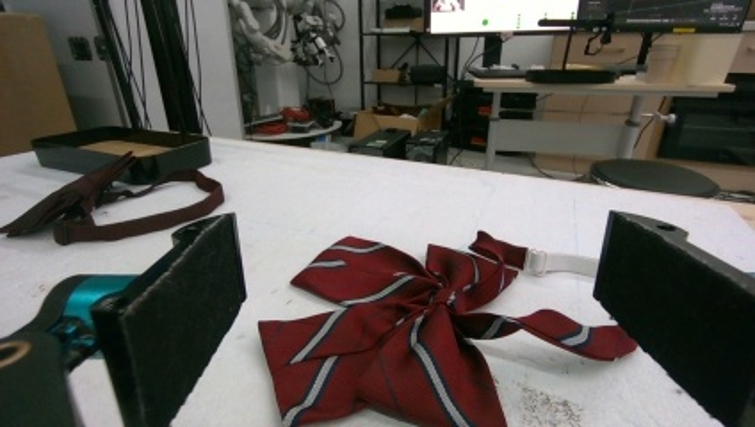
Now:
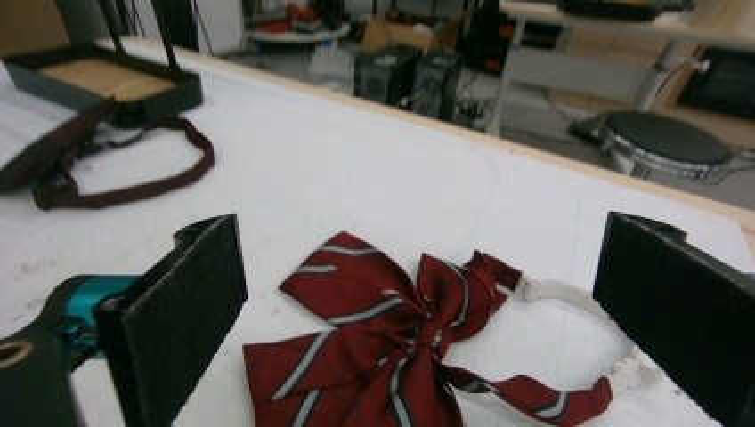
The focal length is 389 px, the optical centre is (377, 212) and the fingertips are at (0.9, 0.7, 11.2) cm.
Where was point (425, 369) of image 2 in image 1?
[443, 321]
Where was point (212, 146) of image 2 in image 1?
[221, 186]
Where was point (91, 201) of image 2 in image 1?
[108, 234]
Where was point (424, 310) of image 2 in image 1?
[436, 281]
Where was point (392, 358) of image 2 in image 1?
[409, 318]
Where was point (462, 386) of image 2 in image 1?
[482, 334]
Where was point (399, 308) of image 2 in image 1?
[411, 283]
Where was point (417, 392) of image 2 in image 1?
[437, 338]
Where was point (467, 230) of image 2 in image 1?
[469, 229]
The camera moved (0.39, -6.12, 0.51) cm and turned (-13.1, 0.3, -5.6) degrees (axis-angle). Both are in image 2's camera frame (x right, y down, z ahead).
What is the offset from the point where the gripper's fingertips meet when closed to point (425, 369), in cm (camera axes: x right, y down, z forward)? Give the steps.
In image 1: (443, 321)
Lens distortion: small
Without the rotation = (443, 321) rotated by (13.1, -0.3, 5.6) degrees = (432, 235)
Disparity in y = 235 - 369 = -134 px
Pixels from centre = 235 - 212 = 23 px
Depth = (focal length · move down - pixels from centre · move ahead) / disparity = (389 · (-6.12) - 23 · 0.51) / (-134) = (-2380.68 - 11.73) / (-134) = -2392.41 / (-134) = 17.9 cm
Right of the camera = (x - centre x) · depth / focal length = (425 - 377) · 17.9 / 389 = 2.2 cm
Down from the camera = (y - centre y) · depth / focal length = (369 - 212) · 17.9 / 389 = 7.2 cm
From the fingertips = (right, down, depth) - fingertips = (2.2, 7.2, 17.9) - (0.9, 0.7, 11.2) = (1.3, 6.5, 6.7) cm
Between the fingers? no
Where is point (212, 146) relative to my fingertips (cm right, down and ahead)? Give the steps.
In image 1: (221, 186)
Lens distortion: small
Without the rotation = (221, 186) rotated by (13.1, -0.3, 5.6) degrees = (219, 77)
Disparity in y = 77 - 146 = -69 px
Pixels from centre = 77 - 212 = -135 px
Depth = (focal length · move down - pixels from centre · move ahead) / disparity = (389 · (-6.12) - (-135) · 0.51) / (-69) = (-2380.68 - (-68.85)) / (-69) = -2311.83 / (-69) = 33.5 cm
Right of the camera = (x - centre x) · depth / focal length = (212 - 377) · 33.5 / 389 = -14.2 cm
Down from the camera = (y - centre y) · depth / focal length = (146 - 212) · 33.5 / 389 = -5.7 cm
From the fingertips = (right, down, depth) - fingertips = (-14.2, -5.7, 33.5) - (0.9, 0.7, 11.2) = (-15.1, -6.4, 22.3) cm
Between the fingers? no
